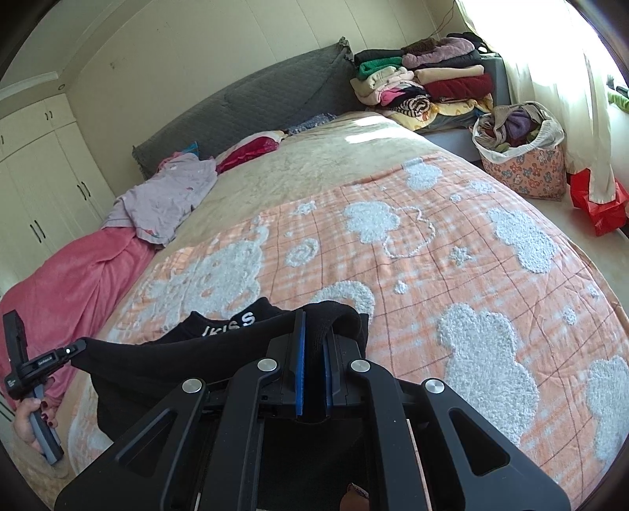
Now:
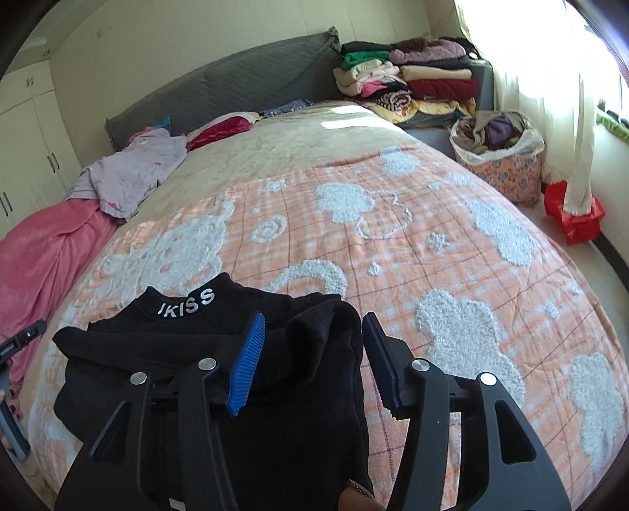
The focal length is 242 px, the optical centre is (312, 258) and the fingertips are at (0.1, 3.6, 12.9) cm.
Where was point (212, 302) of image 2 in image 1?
[253, 325]
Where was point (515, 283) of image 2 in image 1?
[534, 291]
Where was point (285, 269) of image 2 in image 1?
[318, 291]
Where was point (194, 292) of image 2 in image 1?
[236, 315]
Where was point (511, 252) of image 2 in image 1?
[531, 260]
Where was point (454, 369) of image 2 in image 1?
[470, 379]
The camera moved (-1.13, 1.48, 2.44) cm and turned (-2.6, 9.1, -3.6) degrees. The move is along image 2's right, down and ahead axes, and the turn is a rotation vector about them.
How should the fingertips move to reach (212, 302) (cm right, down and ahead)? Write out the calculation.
Match in image 1: (253, 325)
Lens distortion: small
Corrected for the turn = (253, 325) rotated by (2.6, -9.1, 3.6) degrees = (207, 311)
Disparity in y = 311 - 302 = 9 px, too small to triangulate
Depth: about 26.5 cm
Right of the camera: about -11.8 cm
Down from the camera: about 5.3 cm
Offset = (right, down, depth) - fingertips = (-11.8, 5.3, 26.5) - (0.1, 3.6, 12.9) = (-11.9, 1.7, 13.6) cm
Between the fingers? no
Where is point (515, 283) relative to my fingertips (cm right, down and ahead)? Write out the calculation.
Match in image 1: (534, 291)
Lens distortion: too large to triangulate
Depth: about 19.5 cm
Right of the camera: about 22.3 cm
Down from the camera: about 2.8 cm
Offset = (right, down, depth) - fingertips = (22.3, 2.8, 19.5) - (0.1, 3.6, 12.9) = (22.2, -0.8, 6.6) cm
Between the fingers? no
